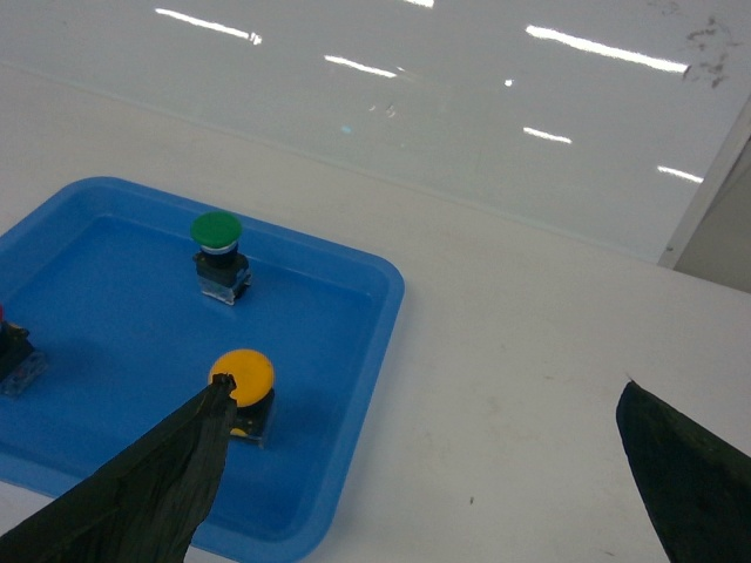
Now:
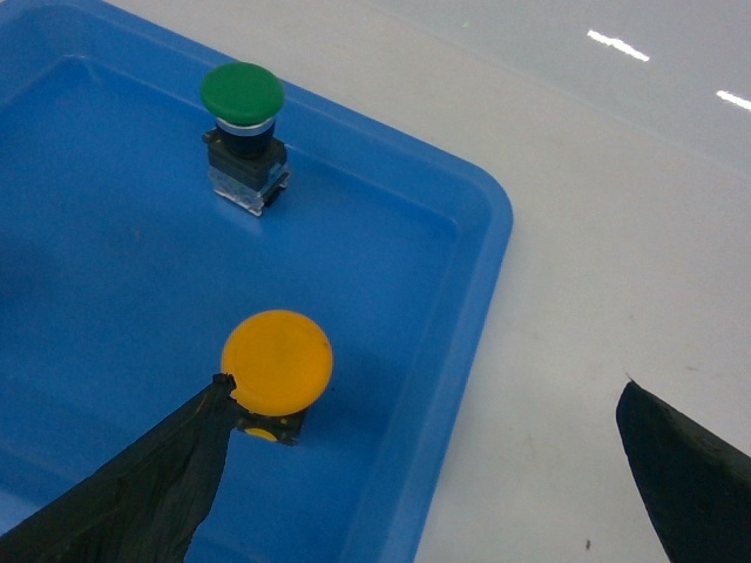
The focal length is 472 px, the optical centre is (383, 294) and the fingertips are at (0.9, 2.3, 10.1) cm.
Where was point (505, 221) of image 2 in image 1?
[398, 289]
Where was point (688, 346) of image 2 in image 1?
[546, 363]
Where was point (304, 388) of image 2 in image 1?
[256, 389]
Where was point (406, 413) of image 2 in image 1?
[336, 421]
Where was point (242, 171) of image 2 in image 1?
[219, 276]
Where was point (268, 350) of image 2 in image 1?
[235, 371]
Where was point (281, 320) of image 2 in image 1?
[242, 354]
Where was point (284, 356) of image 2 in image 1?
[244, 373]
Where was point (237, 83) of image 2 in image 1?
[213, 222]
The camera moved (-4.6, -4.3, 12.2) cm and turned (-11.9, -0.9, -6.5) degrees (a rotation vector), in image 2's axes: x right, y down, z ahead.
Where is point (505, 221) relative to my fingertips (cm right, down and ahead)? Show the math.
In image 1: (398, 289)
Lens distortion: small
Corrected for the turn = (398, 289) rotated by (11.9, 0.9, 6.5) degrees = (412, 192)
Disparity in x = 412 - 505 = -93 px
Pixels from centre = 412 - 383 = 29 px
Depth = (focal length * move right - pixels from centre * move ahead) / disparity = (472 * (-4.6) - 29 * 12.2) / (-93) = (-2171.2 - 353.8) / (-93) = -2525 / (-93) = 27.2 cm
Right of the camera = (x - centre x) * depth / focal length = (505 - 383) * 27.2 / 472 = 7.0 cm
Down from the camera = (y - centre y) * depth / focal length = (221 - 294) * 27.2 / 472 = -4.2 cm
Offset = (right, down, depth) - fingertips = (7.0, -4.2, 27.2) - (0.9, 2.3, 10.1) = (6.1, -6.5, 17.1) cm
Between the fingers? no
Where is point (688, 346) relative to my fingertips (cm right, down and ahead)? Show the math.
In image 1: (546, 363)
Lens distortion: small
Corrected for the turn = (546, 363) rotated by (11.9, 0.9, 6.5) degrees = (549, 283)
Disparity in x = 549 - 688 = -139 px
Pixels from centre = 549 - 383 = 166 px
Depth = (focal length * move right - pixels from centre * move ahead) / disparity = (472 * (-4.6) - 166 * 12.2) / (-139) = (-2171.2 - 2025.2) / (-139) = -4196.4 / (-139) = 30.2 cm
Right of the camera ~ 19.7 cm
Down from the camera ~ 3.3 cm
Offset = (right, down, depth) - fingertips = (19.7, 3.3, 30.2) - (0.9, 2.3, 10.1) = (18.8, 1.0, 20.1) cm
Between the fingers? no
